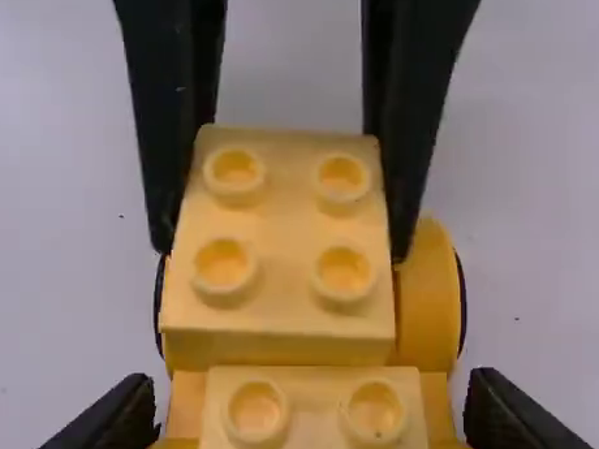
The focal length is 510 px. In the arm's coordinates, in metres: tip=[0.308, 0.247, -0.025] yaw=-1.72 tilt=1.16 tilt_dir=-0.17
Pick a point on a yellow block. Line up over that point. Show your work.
Yellow block: at (275, 249)
Spot straight below the gripper: (316, 401)
Offset right in the image: about -0.008 m
Offset up in the image: about 0.011 m
Image right, in the arm's axes = (cos(yaw), sin(yaw)) = (cos(-1.72), sin(-1.72)) = (-0.149, -0.989)
Image up, in the arm's axes = (-sin(yaw), cos(yaw)) = (0.989, -0.149)
Move = offset right * image right + offset up * image up = -0.008 * (-0.149, -0.989) + 0.011 * (0.989, -0.149) = (0.012, 0.006) m
Target = tip + move = (0.308, 0.247) + (0.012, 0.006) = (0.320, 0.253) m
Distance to move = sqrt(0.012^2 + 0.006^2) = 0.013 m
Already lined up (within 0.02 m)? 0.013 < 0.02, so yes
